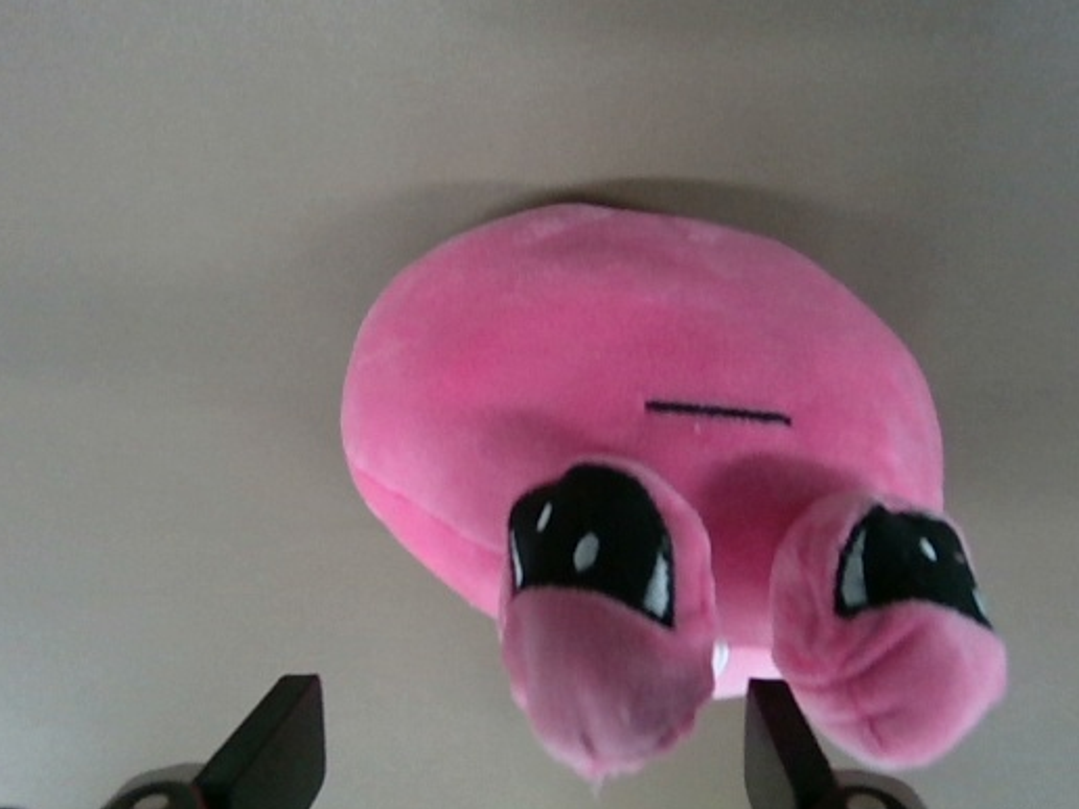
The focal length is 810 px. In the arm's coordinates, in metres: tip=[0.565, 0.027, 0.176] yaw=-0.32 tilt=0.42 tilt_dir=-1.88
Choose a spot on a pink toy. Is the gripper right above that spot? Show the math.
Pink toy: pixel (630, 427)
Going straight down, the gripper lands at: (551, 364)
Offset right in the picture ≈ 0.022 m
Offset up in the picture ≈ 0.041 m (measured parallel to the ground, though from here the point appears below the landing spot)
Picture right, in the arm's axes = (cos(yaw), sin(yaw)) = (cos(-0.32), sin(-0.32)) = (0.949, -0.315)
Picture up, in the arm's axes = (-sin(yaw), cos(yaw)) = (0.315, 0.949)
Move = offset right × picture right + offset up × picture up = 0.022 × (0.949, -0.315) + 0.041 × (0.315, 0.949) = (0.034, 0.032) m
Target = tip + move = (0.565, 0.027) + (0.034, 0.032) = (0.599, 0.059) m
Length of the move = √(0.034² + 0.032²) = 0.047 m
Lined up (within 0.02 m)? 0.047 ≥ 0.02, so no
